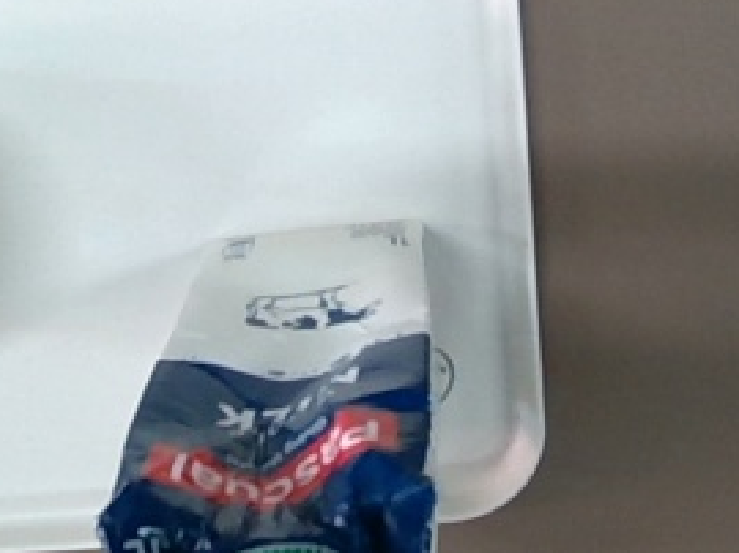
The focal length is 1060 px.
**What is the direct line distance between the spot at pixel (x=559, y=28) and the spot at pixel (x=179, y=1)? In m, please.**
0.126

**How far away does the spot at pixel (x=179, y=1) sit from the point where this was shot? In m, please.**
0.344

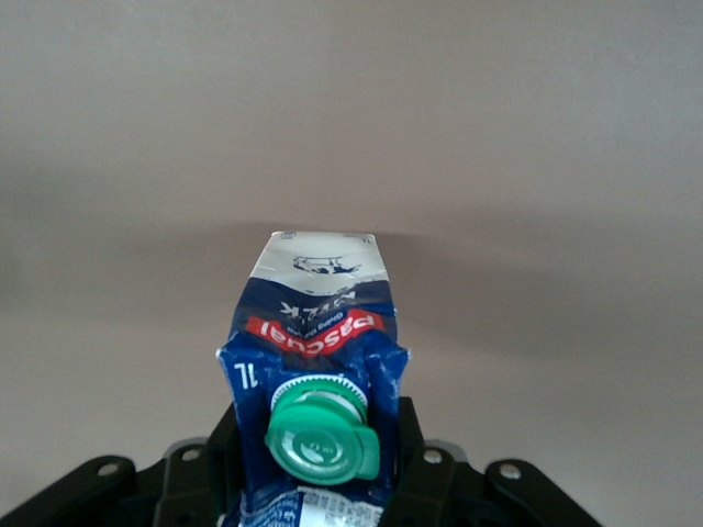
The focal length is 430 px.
**What is the direct line distance between the spot at pixel (x=412, y=164) and the spot at pixel (x=185, y=87)? In m, please.**
0.208

**How far away does the spot at pixel (x=185, y=87) sit from the point where this was shot? In m, please.**
0.362

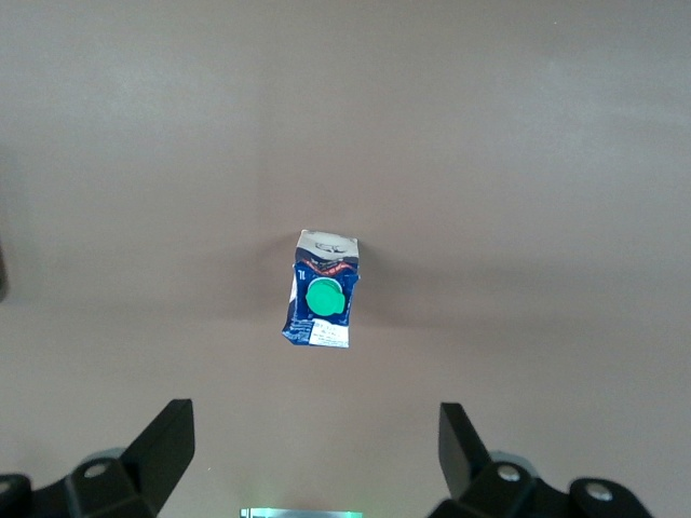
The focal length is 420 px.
**What is the direct line distance between the spot at pixel (x=357, y=128) and the spot at pixel (x=592, y=484)? In m, please.**
0.484

**How far away does the spot at pixel (x=429, y=249) sit from the point where this was shot? In m, please.**
0.565

